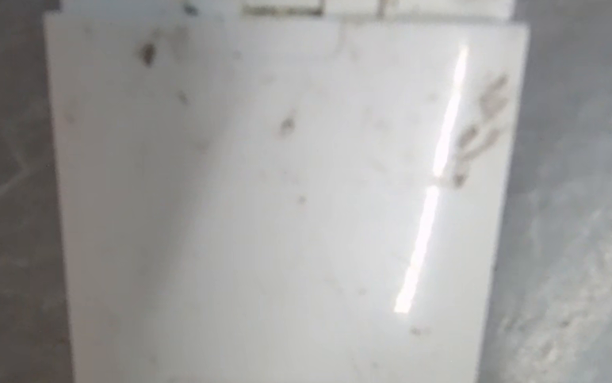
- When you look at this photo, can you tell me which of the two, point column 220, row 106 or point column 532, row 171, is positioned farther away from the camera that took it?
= point column 532, row 171
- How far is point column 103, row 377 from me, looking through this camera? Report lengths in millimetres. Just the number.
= 67
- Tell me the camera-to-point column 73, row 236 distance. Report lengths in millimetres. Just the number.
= 65
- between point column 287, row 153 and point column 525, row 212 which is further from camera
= point column 525, row 212
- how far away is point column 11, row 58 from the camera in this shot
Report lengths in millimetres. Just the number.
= 96
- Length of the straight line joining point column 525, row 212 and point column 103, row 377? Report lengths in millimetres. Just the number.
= 68
